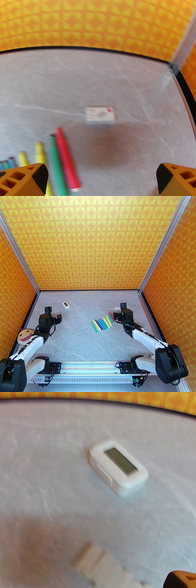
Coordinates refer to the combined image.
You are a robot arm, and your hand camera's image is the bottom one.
1. In this wrist-cam shot, should you move up or down to point straight at the caps seen at (118,586)?
The answer is down.
2. What is the forward (approach-axis) distance from the jaw tips to the caps seen at (118,586)?
65 millimeters forward.
